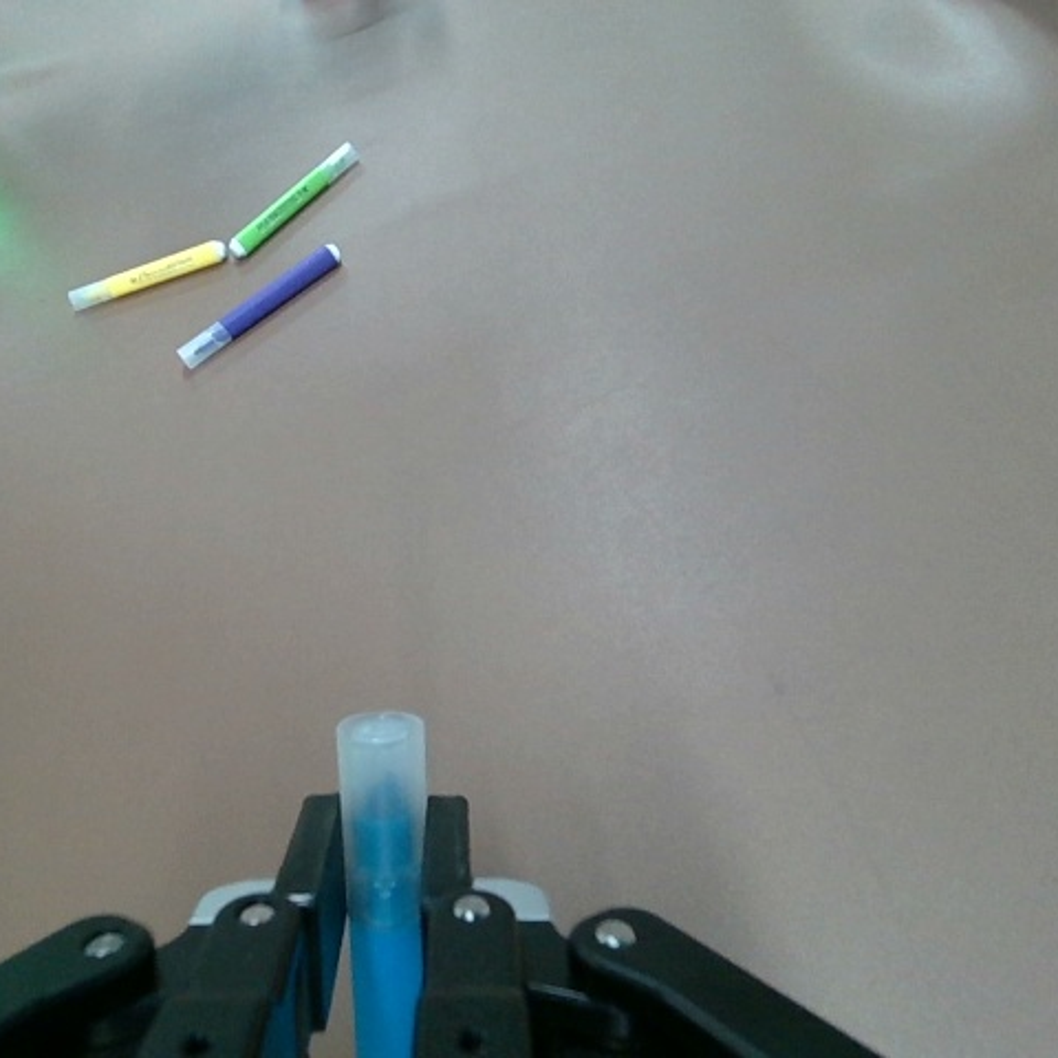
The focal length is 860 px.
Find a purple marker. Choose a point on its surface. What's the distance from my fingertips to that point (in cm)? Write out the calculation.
Where the fingertips would meet: at (385, 843), depth ≈ 16.4 cm
Purple marker: at (320, 263), depth ≈ 59.0 cm
Ahead = object depth - fingertip depth = 59.0 - 16.4 = 42.6 cm
Right of the fingertips ≈ -7.3 cm
Down from the fingertips ≈ -24.6 cm
Total distance = √(ahead² + right² + down²) = √(42.6² + (-7.3)² + (-24.6)²) = 49.7 cm
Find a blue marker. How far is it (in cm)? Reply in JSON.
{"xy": [380, 743], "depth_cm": 14.1}
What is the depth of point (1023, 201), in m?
0.445
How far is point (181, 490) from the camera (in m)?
0.503
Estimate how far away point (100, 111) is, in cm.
91.6
